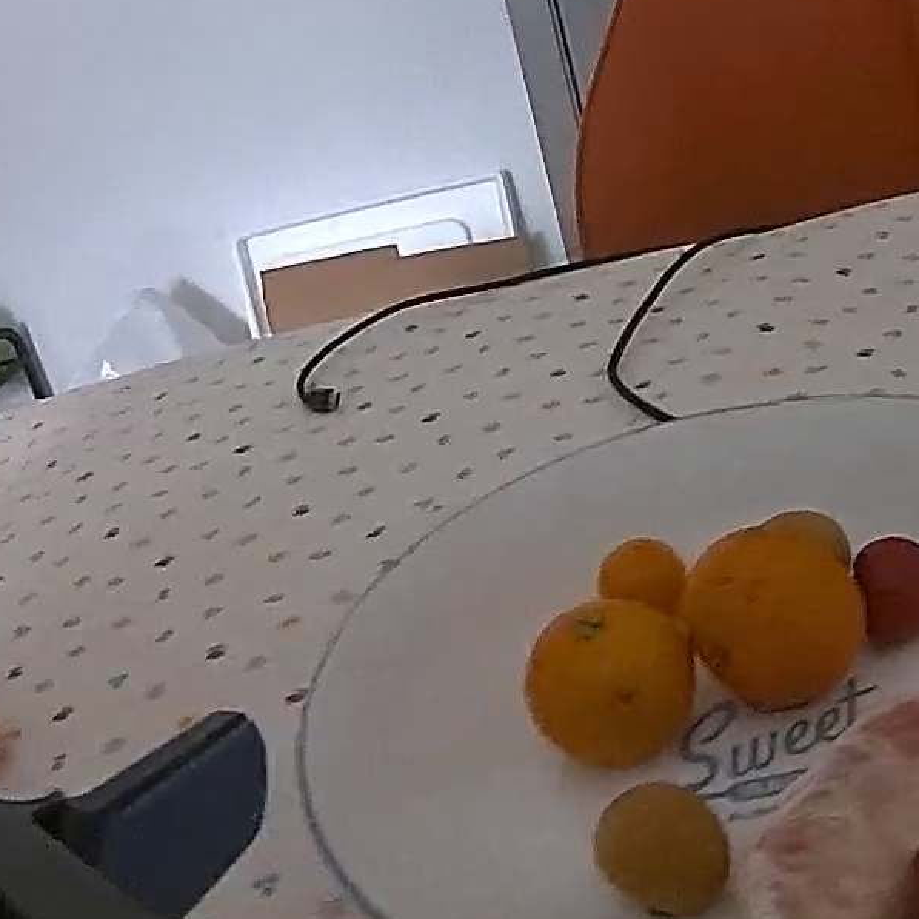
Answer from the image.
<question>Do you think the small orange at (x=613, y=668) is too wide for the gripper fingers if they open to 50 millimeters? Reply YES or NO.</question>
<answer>NO</answer>
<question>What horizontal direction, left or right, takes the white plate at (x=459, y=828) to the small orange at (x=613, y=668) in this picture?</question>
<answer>right</answer>
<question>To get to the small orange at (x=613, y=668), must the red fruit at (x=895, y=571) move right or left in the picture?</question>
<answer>left</answer>
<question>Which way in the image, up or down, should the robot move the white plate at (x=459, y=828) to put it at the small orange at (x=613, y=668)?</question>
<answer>up</answer>
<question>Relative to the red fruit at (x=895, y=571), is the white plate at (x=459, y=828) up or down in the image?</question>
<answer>down</answer>
